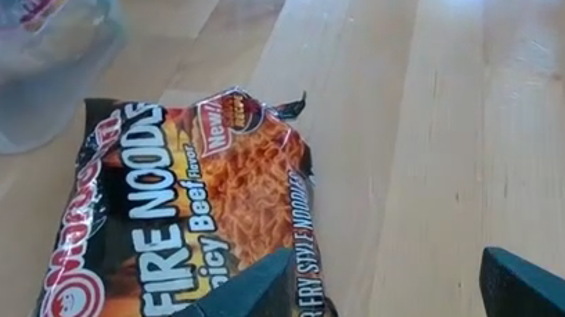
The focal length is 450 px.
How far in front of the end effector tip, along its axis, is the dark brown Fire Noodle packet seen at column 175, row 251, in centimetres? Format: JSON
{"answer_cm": 5.2}
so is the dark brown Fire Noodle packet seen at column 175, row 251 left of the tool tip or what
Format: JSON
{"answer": true}
